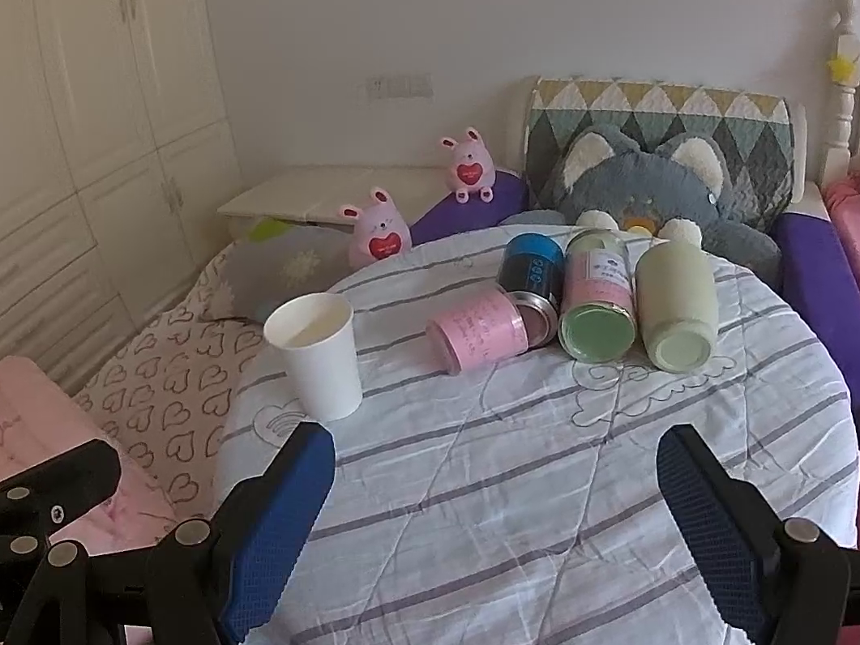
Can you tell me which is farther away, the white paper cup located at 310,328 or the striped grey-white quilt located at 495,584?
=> The white paper cup.
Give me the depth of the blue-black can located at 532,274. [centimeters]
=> Approximately 45.2 cm.
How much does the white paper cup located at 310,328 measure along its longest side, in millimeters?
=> Approximately 104 mm.
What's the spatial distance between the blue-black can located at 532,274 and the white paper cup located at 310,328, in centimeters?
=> Approximately 20.0 cm.
